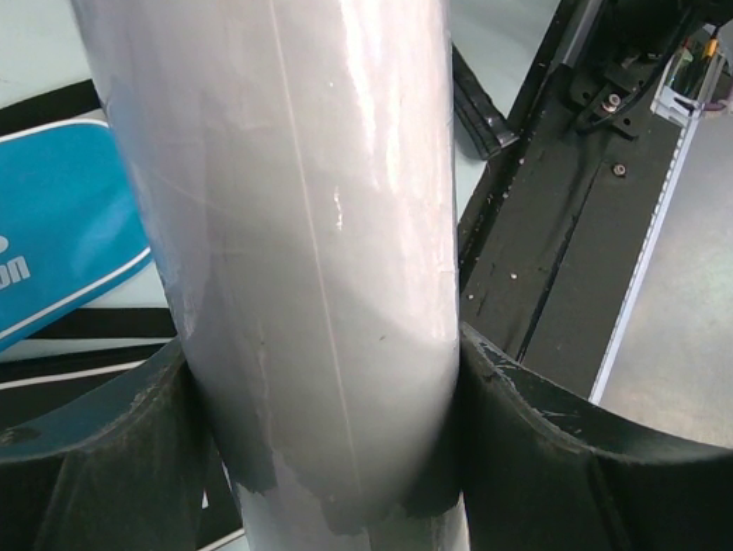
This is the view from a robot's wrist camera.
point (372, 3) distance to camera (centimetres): 7.4
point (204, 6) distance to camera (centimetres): 6.9
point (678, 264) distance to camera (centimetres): 44.4
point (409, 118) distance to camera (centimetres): 8.5
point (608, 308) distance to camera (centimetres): 41.9
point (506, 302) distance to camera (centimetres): 40.1
